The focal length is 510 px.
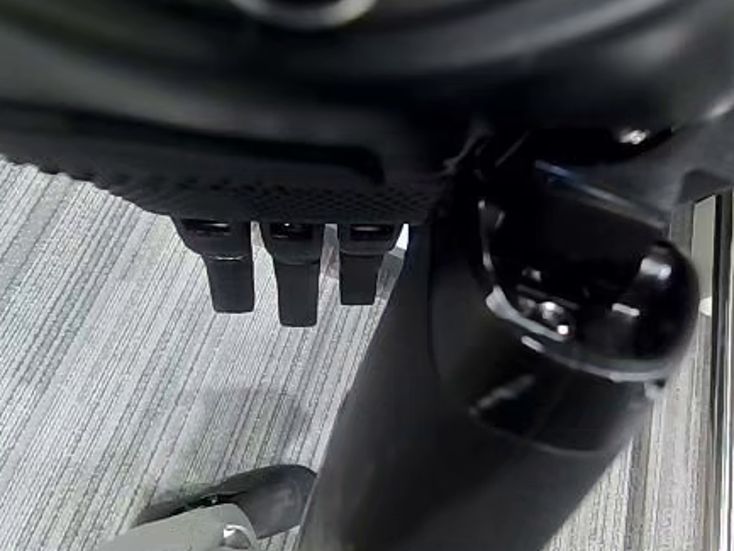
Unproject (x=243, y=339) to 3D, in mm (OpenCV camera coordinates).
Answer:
(-149, 78, 613)

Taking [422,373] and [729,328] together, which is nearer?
[422,373]

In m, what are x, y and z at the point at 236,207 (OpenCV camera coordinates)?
(-0.021, -0.011, 0.084)

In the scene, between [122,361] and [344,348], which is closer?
[122,361]

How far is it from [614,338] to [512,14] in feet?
0.13

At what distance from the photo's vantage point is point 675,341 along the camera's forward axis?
6.6cm

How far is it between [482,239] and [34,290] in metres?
0.62

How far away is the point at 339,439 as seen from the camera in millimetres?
89

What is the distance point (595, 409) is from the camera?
2.58 inches

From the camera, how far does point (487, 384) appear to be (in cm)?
6.7

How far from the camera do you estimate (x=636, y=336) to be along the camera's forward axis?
0.07 m

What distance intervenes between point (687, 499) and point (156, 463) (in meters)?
0.74

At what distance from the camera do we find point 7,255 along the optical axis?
0.56 metres

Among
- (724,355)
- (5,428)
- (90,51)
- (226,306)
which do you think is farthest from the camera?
(724,355)

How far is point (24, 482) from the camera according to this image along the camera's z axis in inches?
19.70

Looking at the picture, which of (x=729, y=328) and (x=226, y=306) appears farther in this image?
(x=729, y=328)

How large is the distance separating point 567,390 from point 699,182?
3.1 cm

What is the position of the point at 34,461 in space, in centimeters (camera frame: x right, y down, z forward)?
(-33.9, 19.0, 50.9)

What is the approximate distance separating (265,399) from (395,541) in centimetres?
54.0

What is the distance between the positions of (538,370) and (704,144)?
0.110 feet

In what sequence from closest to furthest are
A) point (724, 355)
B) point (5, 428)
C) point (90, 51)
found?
point (90, 51)
point (5, 428)
point (724, 355)

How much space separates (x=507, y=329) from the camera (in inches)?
2.50

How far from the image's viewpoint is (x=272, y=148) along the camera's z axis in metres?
0.06
